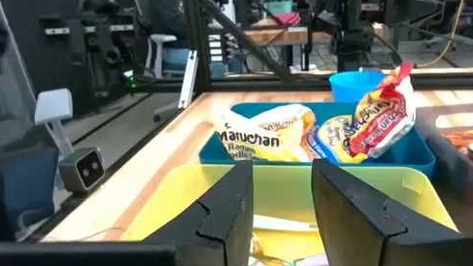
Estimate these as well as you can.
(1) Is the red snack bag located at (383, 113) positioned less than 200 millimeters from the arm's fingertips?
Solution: no
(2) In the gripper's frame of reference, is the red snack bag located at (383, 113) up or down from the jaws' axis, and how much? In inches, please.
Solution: down: 2.6 inches
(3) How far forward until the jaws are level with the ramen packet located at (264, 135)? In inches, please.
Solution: 9.0 inches
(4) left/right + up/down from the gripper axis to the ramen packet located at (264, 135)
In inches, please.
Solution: left: 0.2 inches / down: 3.1 inches
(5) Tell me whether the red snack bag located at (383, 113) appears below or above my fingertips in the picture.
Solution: above
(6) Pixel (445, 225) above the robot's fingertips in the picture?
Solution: no
